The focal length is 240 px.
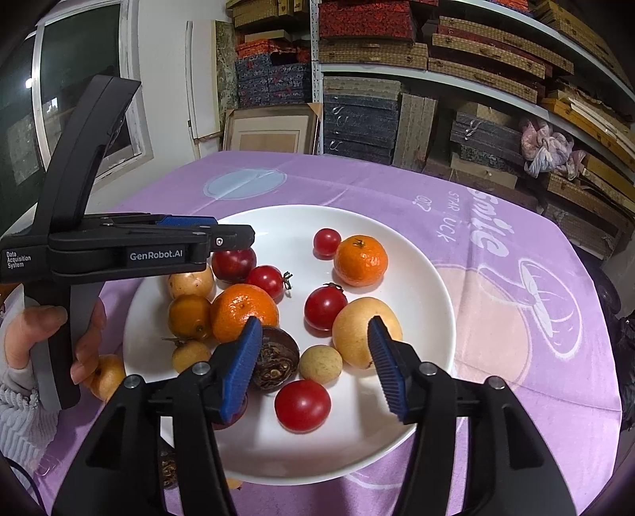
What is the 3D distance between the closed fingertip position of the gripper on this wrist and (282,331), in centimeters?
2.1

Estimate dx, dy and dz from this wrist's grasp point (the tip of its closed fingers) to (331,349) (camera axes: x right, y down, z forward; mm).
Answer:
(9, 16, 11)

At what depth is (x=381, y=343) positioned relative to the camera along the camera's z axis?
9.3 cm

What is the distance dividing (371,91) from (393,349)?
49.31 inches

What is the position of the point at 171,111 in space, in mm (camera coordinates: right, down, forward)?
(-819, -860, 1021)

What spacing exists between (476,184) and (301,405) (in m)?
1.197

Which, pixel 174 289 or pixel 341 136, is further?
pixel 341 136

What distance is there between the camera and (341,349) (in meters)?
0.146

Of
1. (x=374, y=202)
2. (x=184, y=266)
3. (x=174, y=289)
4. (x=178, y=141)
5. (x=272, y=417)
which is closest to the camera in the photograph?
(x=184, y=266)

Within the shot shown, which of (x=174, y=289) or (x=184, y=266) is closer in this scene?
(x=184, y=266)

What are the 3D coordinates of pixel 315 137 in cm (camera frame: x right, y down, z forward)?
(0.8, -64.1, 115.1)

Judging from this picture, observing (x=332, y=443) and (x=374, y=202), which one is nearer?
(x=332, y=443)

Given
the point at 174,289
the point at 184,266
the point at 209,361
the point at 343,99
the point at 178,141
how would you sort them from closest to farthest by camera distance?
the point at 209,361 → the point at 184,266 → the point at 174,289 → the point at 343,99 → the point at 178,141

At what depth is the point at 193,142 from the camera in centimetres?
124.5

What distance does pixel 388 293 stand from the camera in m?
0.205

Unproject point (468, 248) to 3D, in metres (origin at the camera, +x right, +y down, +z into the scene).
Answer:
(0.200, -0.017, 0.271)

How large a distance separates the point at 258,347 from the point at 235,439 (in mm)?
71

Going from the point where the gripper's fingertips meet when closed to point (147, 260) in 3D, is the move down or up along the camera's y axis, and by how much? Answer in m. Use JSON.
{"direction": "up", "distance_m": 0.037}

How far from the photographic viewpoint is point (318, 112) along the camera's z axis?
1.073 meters

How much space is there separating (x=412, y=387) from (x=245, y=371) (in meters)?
0.062

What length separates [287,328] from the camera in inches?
7.28

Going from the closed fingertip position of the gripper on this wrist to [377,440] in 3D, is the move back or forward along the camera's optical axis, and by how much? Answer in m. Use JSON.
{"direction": "back", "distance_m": 0.029}

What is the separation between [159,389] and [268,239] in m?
0.212

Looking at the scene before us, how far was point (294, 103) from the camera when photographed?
109.7 centimetres

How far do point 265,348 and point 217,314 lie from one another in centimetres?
4.7

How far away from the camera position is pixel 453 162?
93.9 cm

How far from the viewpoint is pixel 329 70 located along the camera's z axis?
0.955 meters
